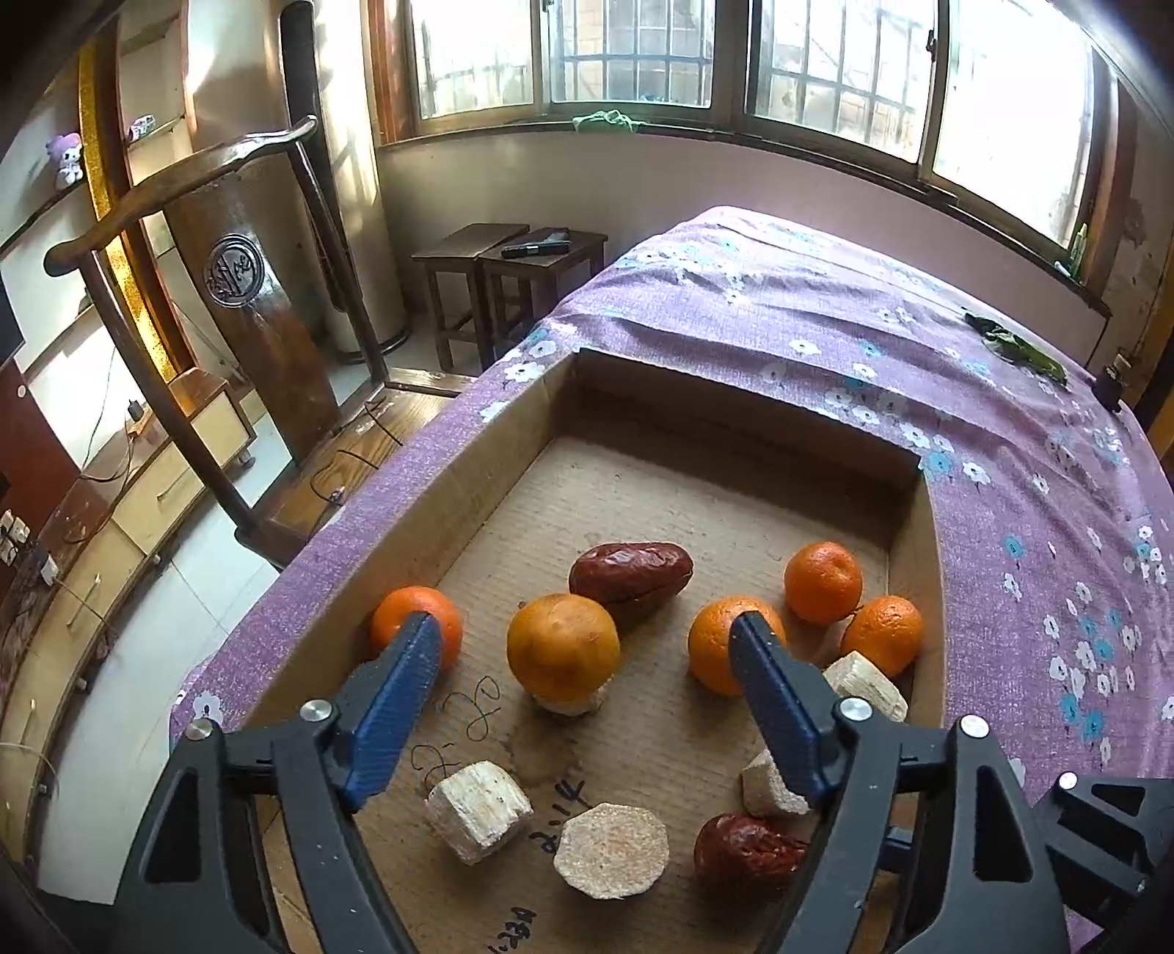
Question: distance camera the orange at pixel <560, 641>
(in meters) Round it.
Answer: 0.12 m

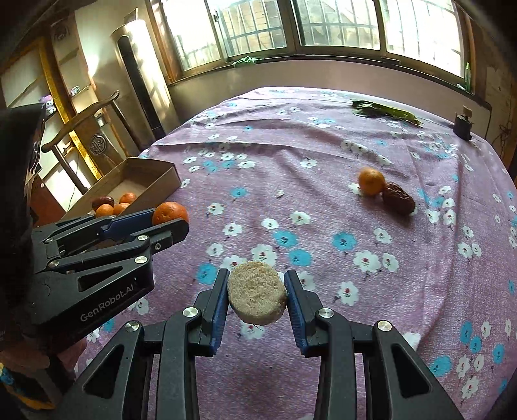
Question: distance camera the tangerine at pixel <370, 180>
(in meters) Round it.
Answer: 0.19 m

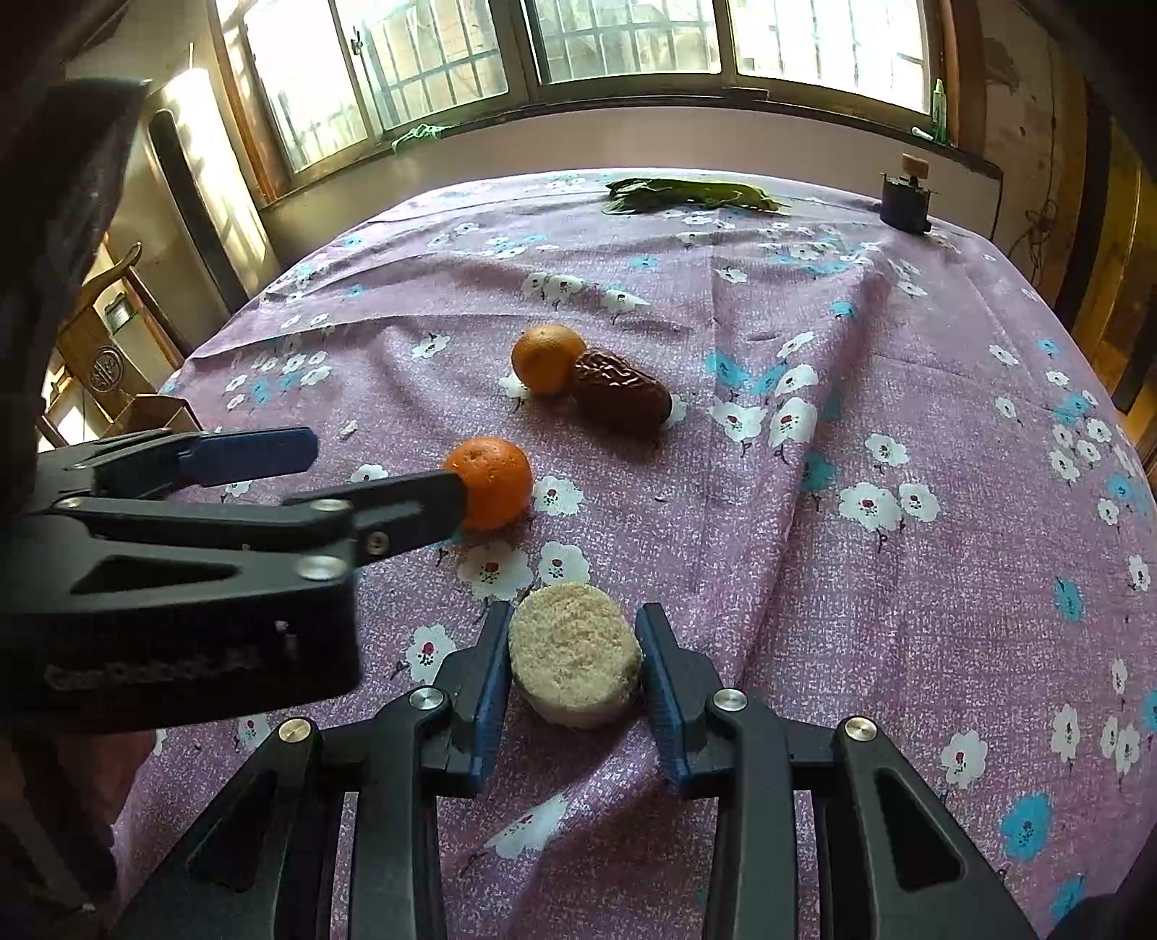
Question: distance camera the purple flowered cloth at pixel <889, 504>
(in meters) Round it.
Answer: 0.13 m

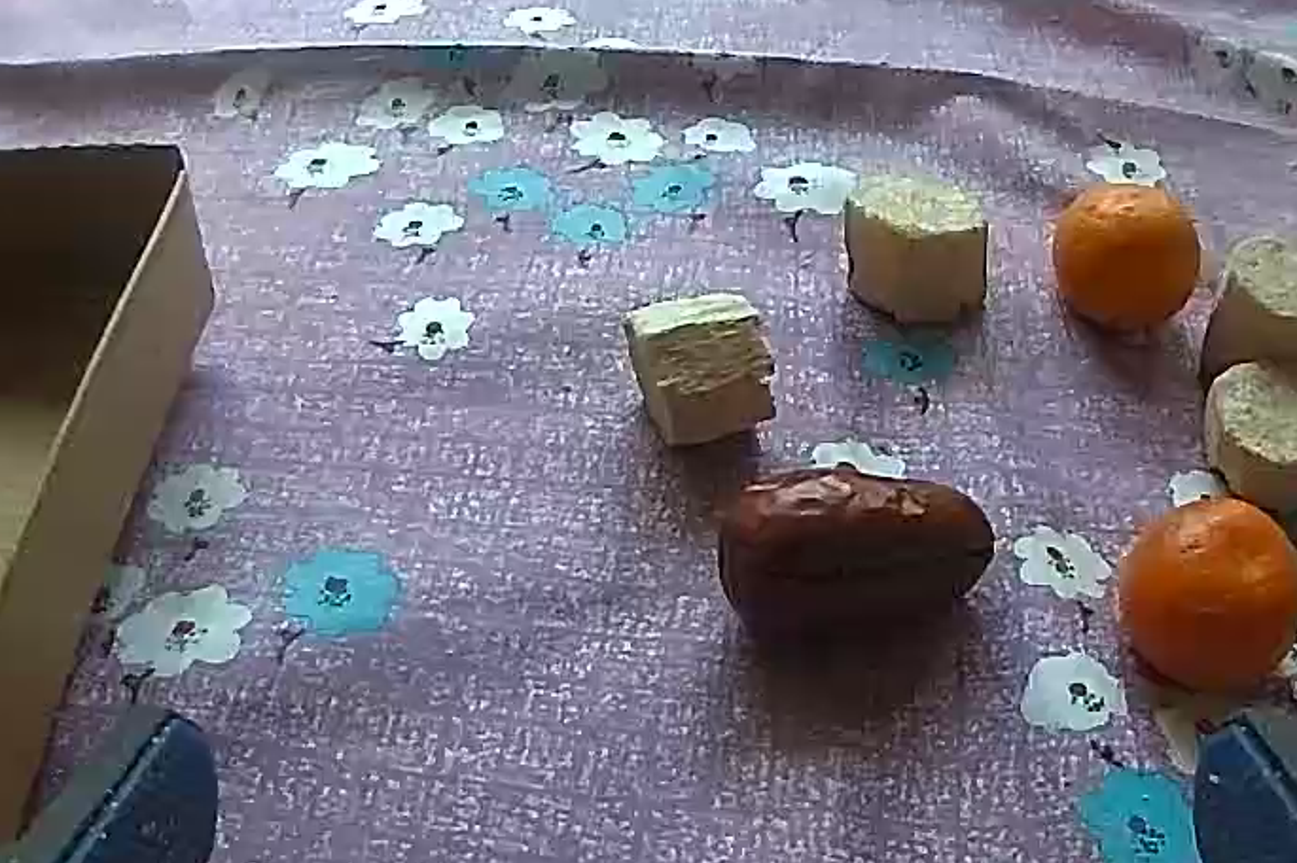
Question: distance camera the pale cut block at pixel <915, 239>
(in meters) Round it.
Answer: 0.25 m

